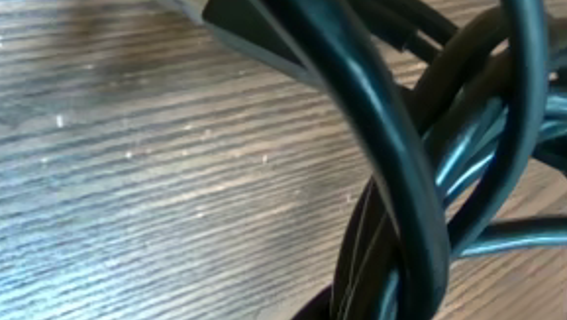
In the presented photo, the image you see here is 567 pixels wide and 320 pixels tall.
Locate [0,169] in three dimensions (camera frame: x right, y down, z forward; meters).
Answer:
(-0.065, 0.002, 0.159)

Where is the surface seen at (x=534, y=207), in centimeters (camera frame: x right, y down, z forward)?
(11.6, 2.2, 28.3)

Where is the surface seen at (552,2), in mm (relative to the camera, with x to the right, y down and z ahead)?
(107, -63, 240)

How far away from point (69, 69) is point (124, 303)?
69 millimetres

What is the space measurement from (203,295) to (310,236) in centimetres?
4.0

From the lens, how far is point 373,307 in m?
0.078

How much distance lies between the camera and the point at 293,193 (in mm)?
206

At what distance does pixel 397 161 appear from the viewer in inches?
2.51

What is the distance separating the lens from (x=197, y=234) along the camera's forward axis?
0.193 m

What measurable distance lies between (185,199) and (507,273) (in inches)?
6.75

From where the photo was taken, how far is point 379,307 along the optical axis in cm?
7.8

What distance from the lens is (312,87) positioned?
0.642 ft

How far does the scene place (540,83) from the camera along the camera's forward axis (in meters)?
0.079

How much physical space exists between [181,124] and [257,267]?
57mm

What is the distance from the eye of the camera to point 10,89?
154 millimetres

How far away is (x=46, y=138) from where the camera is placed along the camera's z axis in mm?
161
